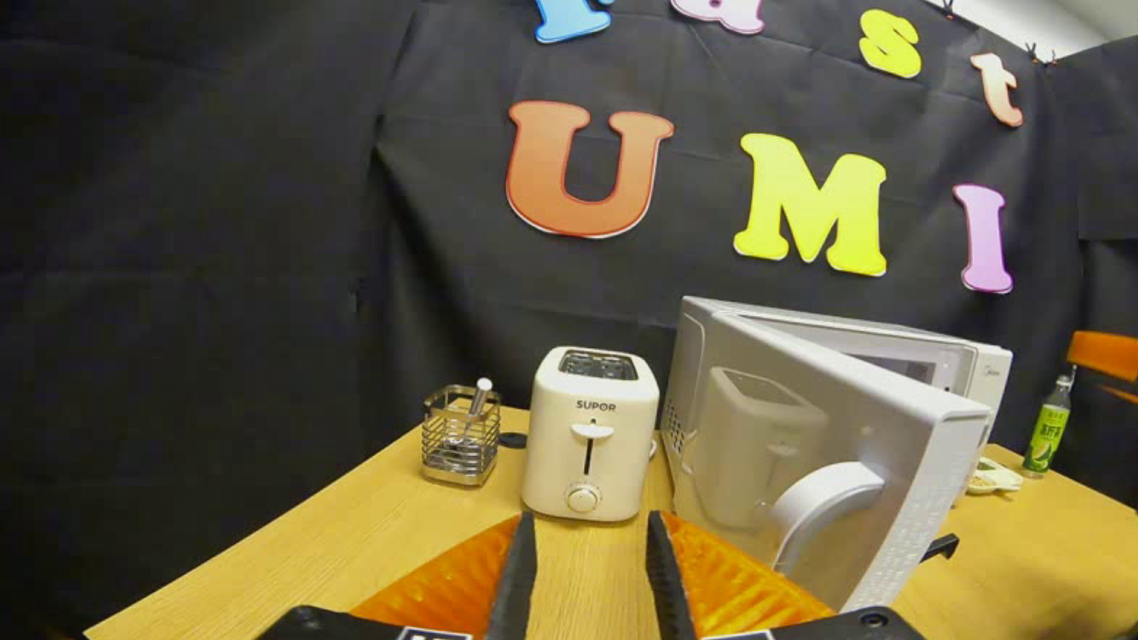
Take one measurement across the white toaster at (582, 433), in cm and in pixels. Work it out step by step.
Physical size ≈ 11.1 cm
Opposite edges: (529, 427), (651, 442)
Size in the image = √((651 - 529)² + (442 - 427)²) = 123 px
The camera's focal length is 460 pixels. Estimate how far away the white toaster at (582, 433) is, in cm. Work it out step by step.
Distance = focal length · physical size / size in the image = 460 · 11.1 / 123 = 41.5 cm
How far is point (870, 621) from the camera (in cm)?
6.3
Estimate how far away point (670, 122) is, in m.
0.807
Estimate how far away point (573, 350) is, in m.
0.536
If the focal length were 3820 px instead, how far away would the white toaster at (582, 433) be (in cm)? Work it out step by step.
Distance = focal length · physical size / size in the image = 3820 · 11.1 / 123 = 344.7 cm
